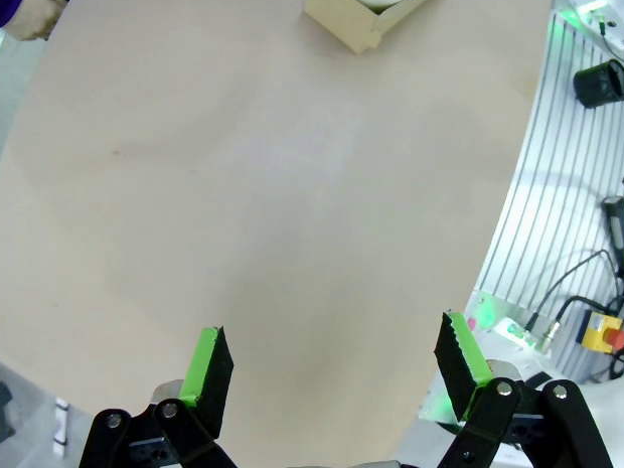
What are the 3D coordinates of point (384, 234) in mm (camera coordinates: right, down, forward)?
(78, 0, 385)

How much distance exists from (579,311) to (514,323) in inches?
7.56

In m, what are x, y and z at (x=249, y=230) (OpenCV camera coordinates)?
(-0.064, -0.003, 0.371)

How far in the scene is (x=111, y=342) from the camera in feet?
1.20

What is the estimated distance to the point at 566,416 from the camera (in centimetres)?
7.1

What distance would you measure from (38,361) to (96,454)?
42.6 centimetres

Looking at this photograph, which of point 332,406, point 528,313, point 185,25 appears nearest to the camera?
point 185,25

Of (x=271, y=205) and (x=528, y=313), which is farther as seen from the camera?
(x=528, y=313)

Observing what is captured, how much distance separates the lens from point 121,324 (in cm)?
36.6

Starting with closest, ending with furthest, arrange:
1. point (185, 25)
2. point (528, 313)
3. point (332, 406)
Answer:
1. point (185, 25)
2. point (332, 406)
3. point (528, 313)

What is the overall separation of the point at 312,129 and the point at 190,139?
5.01 inches

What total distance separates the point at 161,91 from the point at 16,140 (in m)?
0.21

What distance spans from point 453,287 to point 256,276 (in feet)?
0.73

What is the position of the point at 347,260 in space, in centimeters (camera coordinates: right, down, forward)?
(3.8, 2.7, 38.3)

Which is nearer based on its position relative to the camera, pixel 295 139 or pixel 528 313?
pixel 295 139

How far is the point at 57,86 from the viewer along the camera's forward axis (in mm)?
336

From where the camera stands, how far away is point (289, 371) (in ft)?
1.27

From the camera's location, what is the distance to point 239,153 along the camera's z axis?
36.4 cm

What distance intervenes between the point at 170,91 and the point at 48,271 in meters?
0.25

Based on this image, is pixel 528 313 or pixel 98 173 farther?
pixel 528 313

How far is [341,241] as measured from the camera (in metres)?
0.38

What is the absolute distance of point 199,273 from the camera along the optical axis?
1.213 ft

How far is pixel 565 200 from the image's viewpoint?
22.09 inches
